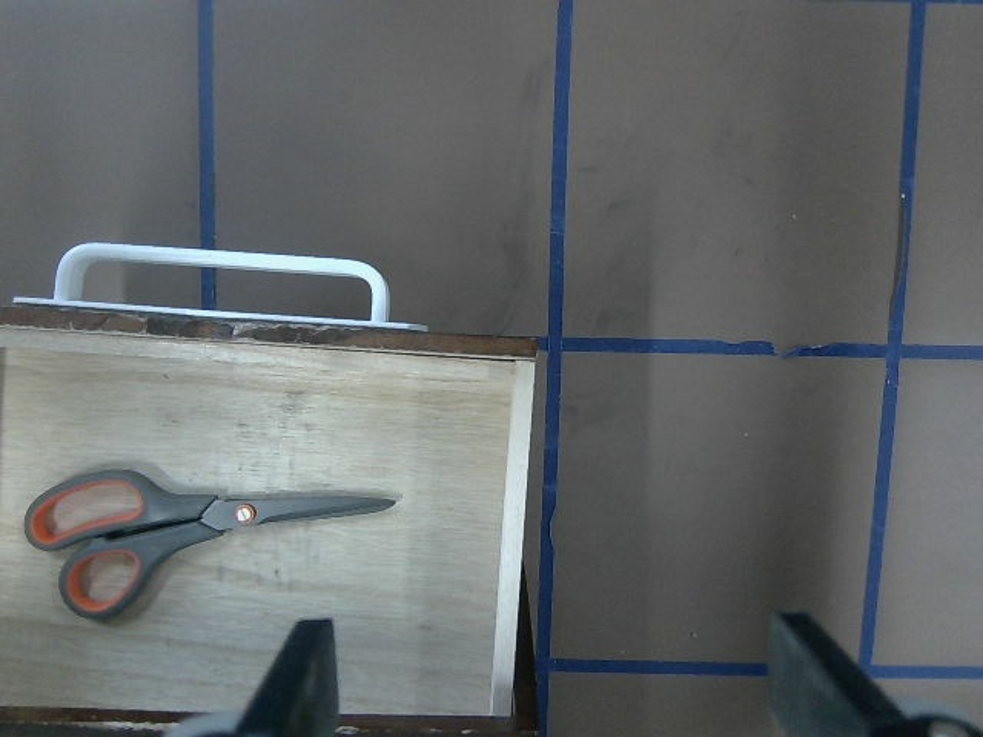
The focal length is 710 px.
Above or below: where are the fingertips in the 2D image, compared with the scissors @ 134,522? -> below
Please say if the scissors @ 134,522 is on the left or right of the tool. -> left
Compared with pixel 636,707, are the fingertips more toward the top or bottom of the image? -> top
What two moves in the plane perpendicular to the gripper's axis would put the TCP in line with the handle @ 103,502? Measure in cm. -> left by 23 cm and down by 4 cm
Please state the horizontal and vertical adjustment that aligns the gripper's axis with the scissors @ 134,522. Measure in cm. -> left by 21 cm and down by 5 cm
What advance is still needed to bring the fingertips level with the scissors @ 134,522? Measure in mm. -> 224 mm
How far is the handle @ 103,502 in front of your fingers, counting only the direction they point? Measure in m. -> 0.23 m
